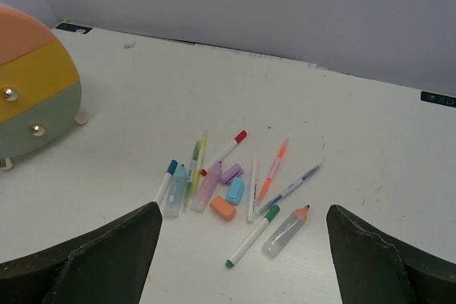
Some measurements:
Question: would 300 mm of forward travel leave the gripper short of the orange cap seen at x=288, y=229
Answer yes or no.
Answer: no

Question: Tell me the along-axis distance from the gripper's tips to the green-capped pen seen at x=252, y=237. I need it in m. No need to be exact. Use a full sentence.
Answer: Along the tool axis, the green-capped pen seen at x=252, y=237 sits beyond the tool tip by 0.15 m.

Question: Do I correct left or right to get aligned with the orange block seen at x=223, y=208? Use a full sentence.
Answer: With the gripper as reference, the orange block seen at x=223, y=208 sits to the left.

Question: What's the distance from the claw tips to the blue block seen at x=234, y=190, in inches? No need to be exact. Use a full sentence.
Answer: Measured at the fingertips, my distance to the blue block seen at x=234, y=190 is 14 in.

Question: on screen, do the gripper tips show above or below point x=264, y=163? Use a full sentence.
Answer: The gripper tips appear below point x=264, y=163 in the photo.

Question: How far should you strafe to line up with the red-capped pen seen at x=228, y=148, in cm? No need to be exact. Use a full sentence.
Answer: The left/right displacement of the red-capped pen seen at x=228, y=148 relative to the tool tip is 5 cm to the left.

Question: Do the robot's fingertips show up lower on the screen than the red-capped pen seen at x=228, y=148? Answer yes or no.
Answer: Yes.

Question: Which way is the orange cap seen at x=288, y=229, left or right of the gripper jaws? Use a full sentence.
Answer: Compared with the jaws, the orange cap seen at x=288, y=229 is off to the right.

